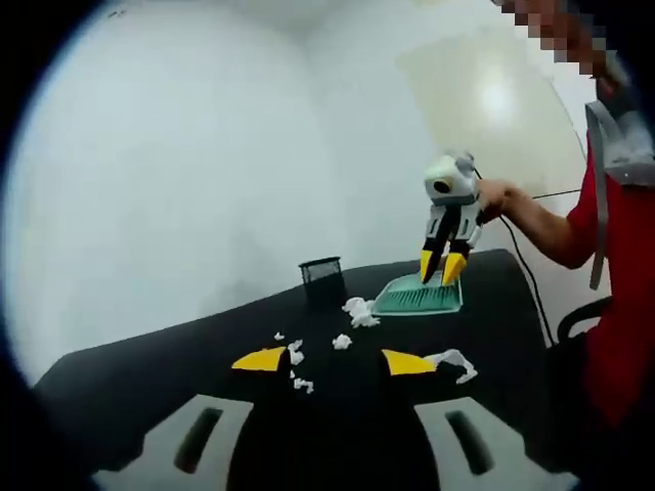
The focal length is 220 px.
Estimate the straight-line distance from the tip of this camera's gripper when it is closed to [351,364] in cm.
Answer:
9.4

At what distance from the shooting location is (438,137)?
64.8 cm

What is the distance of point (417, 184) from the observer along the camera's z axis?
0.753 m

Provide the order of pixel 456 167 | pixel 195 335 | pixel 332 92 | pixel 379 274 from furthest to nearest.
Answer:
pixel 332 92, pixel 379 274, pixel 195 335, pixel 456 167

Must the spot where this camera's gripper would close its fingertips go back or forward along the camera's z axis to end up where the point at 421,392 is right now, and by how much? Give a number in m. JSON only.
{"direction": "back", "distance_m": 0.059}

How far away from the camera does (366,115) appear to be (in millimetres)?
818

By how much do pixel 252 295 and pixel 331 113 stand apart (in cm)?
92.2

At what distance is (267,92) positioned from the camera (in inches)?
29.20

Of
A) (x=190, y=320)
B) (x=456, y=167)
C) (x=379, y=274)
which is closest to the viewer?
(x=456, y=167)

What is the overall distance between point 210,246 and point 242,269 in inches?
5.14

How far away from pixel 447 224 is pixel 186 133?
76.6cm

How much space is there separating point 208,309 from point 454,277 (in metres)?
0.628

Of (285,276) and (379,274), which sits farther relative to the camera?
(285,276)

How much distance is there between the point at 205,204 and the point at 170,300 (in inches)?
12.02

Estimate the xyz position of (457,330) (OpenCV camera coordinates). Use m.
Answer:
(0.136, 0.086, 0.199)

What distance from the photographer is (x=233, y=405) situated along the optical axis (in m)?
0.053

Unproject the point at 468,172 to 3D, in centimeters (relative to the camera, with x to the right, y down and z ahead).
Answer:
(18.7, -11.2, 24.7)

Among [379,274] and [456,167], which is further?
[379,274]

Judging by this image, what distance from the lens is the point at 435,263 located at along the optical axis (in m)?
0.299

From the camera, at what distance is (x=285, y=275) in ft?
2.539

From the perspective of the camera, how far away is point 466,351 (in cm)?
15.6

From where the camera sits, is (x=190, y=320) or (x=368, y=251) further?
(x=368, y=251)

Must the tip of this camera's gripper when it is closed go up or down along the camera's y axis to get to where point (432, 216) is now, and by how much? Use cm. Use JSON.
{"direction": "up", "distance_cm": 10.8}

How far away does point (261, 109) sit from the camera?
2.369 feet

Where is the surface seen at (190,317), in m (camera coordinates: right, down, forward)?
(-0.417, 0.189, 0.506)

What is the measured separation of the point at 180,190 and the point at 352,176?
0.706 meters

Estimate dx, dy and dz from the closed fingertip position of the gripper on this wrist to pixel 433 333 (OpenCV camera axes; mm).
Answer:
(113, 41, 88)
